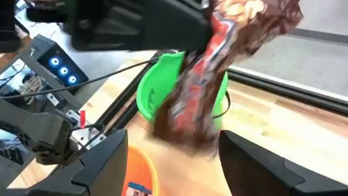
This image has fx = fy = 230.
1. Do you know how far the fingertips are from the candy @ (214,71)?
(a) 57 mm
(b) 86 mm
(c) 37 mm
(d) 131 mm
(c) 37 mm
